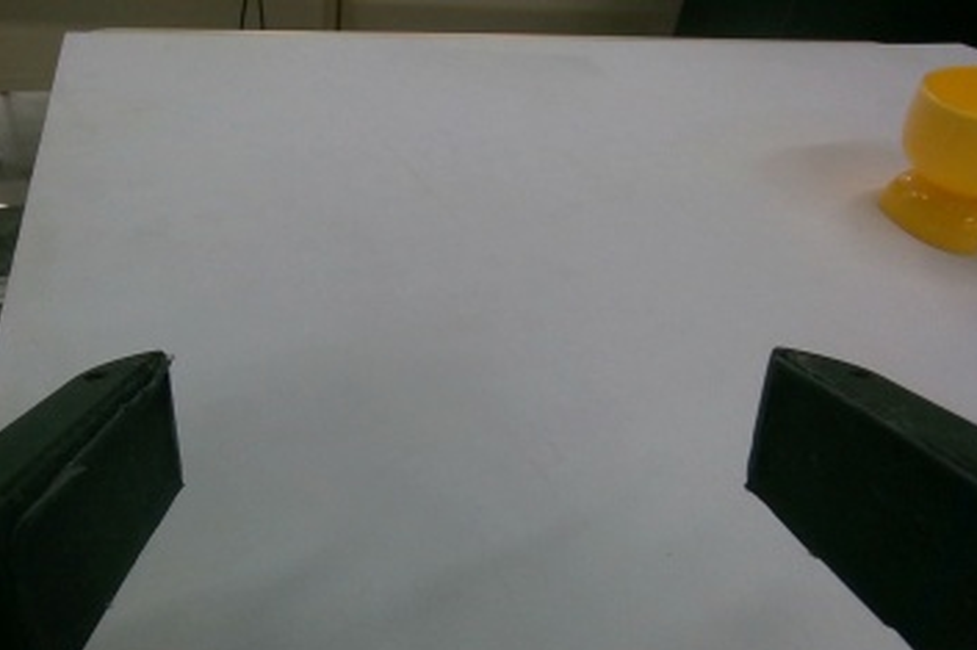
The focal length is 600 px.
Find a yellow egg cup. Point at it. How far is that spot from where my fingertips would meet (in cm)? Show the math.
Where the fingertips would meet: pixel (455, 372), depth ≈ 11.4 cm
Yellow egg cup: pixel (936, 200), depth ≈ 26.0 cm
Ahead = object depth - fingertip depth = 26.0 - 11.4 = 14.6 cm
Right of the fingertips ≈ 22.3 cm
Down from the fingertips ≈ -6.5 cm
Straight-line distance = √(ahead² + right² + down²) = √(14.6² + 22.3² + (-6.5)²) = 27.4 cm
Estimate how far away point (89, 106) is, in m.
0.279
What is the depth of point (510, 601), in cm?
13.3
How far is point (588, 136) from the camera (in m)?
0.317
